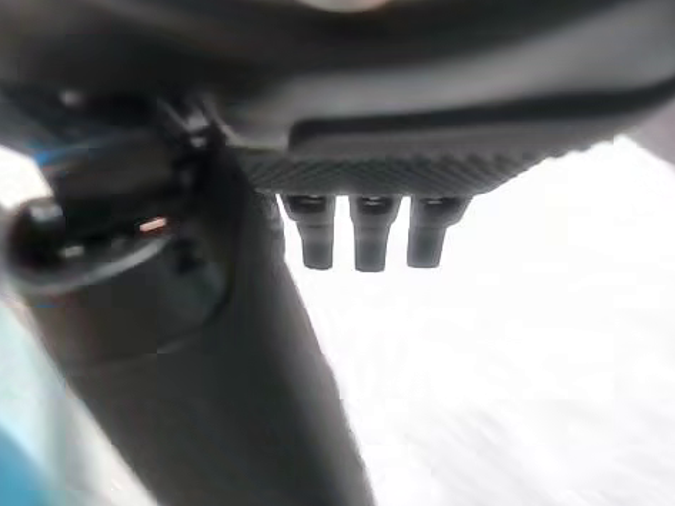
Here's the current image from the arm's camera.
<question>Checking: how far is the spot at pixel <540, 419> from my camera right now?</question>
<answer>16.1 inches</answer>
<question>how far away is the spot at pixel <494, 324> from the camera in this shot</question>
<answer>19.5 inches</answer>
<question>What's the additional depth of the spot at pixel <523, 251> compared with the spot at pixel <580, 395>?</question>
<answer>5.7 inches</answer>
<question>Depth to the spot at pixel <126, 271>, please.</question>
<answer>2.0 inches</answer>
<question>Pick the farther one: the spot at pixel <644, 347> or the spot at pixel <166, 476>.</question>
<answer>the spot at pixel <644, 347></answer>
